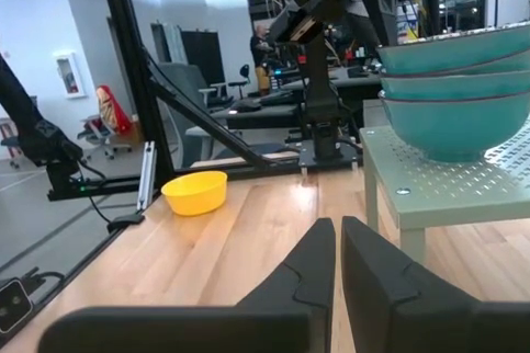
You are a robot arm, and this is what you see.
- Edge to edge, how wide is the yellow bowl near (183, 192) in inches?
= 4.1
